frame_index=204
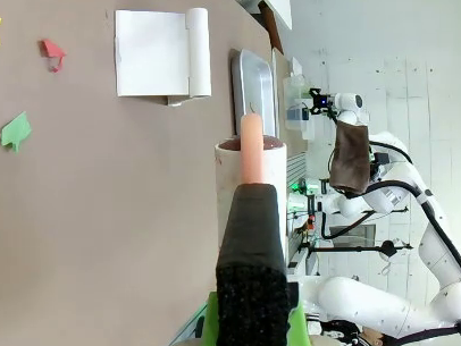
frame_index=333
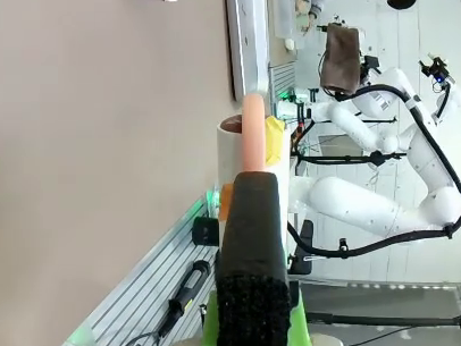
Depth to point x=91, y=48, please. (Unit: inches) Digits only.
15.7
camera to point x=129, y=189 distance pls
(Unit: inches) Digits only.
19.3
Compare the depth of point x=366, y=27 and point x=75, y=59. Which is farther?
point x=366, y=27
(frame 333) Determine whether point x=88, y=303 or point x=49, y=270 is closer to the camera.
point x=49, y=270
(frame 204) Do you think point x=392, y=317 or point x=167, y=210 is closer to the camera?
point x=167, y=210
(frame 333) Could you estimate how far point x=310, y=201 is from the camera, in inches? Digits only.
44.8
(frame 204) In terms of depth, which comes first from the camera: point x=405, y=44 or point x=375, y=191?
point x=375, y=191
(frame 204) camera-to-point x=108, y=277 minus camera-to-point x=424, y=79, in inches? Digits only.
-123.5
